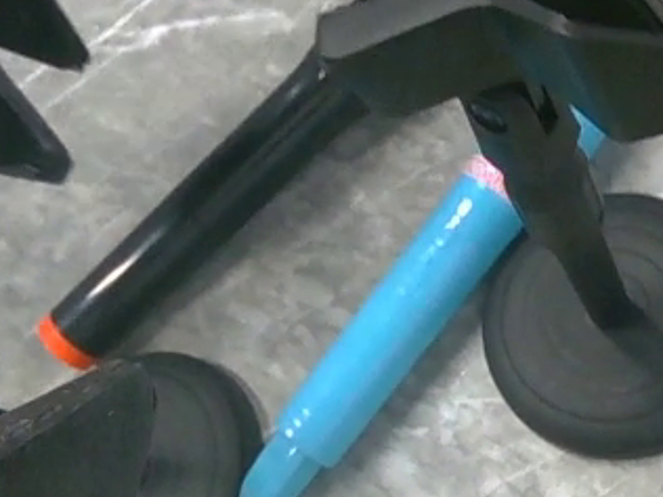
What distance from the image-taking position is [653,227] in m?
0.354

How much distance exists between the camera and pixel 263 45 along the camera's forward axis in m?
0.507

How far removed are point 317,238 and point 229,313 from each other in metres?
0.056

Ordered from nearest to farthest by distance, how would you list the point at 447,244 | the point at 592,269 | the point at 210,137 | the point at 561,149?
1. the point at 561,149
2. the point at 592,269
3. the point at 447,244
4. the point at 210,137

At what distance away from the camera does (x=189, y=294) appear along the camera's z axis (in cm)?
46.1

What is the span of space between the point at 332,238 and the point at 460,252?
0.086 meters

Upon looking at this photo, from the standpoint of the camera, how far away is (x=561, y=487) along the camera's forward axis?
0.345m

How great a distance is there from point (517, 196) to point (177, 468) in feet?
0.731

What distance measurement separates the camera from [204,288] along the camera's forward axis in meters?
0.458

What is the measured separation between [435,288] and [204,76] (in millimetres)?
215

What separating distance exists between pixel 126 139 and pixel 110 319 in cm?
12.3

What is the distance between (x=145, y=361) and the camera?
438 mm

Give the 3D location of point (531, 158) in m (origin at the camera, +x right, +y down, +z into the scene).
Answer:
(0.050, -0.022, 0.223)

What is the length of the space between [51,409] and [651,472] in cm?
27.0

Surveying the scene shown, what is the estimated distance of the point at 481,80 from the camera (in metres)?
0.189

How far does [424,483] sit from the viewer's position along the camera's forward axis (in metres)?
0.370

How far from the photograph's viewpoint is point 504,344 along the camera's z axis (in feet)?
1.190

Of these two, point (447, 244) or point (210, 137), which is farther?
point (210, 137)

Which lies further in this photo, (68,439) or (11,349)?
(11,349)

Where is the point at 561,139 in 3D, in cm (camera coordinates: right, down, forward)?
(5.7, -2.7, 22.2)

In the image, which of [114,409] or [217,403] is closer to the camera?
[114,409]

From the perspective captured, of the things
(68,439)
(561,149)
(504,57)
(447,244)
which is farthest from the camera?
(447,244)

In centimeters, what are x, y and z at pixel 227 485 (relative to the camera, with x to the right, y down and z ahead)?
(-4.3, 10.1, 39.2)
